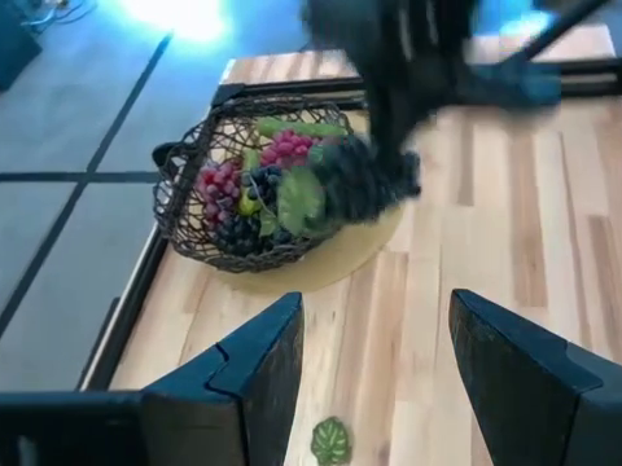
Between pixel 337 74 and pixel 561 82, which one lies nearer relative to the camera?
pixel 561 82

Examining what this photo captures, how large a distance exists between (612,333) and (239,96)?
0.76 metres

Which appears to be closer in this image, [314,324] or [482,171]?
[314,324]

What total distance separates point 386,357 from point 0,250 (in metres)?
2.27

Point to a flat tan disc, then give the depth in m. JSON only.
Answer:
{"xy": [346, 264], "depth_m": 0.609}

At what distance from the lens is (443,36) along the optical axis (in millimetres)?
244

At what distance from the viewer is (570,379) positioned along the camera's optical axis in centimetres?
5.9

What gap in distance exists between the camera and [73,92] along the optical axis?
2.80 meters

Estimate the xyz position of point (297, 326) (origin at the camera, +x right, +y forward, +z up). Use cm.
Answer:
(-0.3, 9.2, -2.1)

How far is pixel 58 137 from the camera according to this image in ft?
8.35

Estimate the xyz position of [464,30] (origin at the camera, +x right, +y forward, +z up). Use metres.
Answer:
(0.092, 0.245, 0.121)

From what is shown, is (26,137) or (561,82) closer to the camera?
(561,82)

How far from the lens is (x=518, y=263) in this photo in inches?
21.31

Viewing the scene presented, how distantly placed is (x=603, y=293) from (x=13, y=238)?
2.46 m

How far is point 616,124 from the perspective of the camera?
61.5 cm

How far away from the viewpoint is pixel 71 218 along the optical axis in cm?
212.4

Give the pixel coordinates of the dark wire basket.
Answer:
[258,194]

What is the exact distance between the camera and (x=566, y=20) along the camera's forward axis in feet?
1.89

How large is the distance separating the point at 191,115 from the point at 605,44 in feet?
6.69
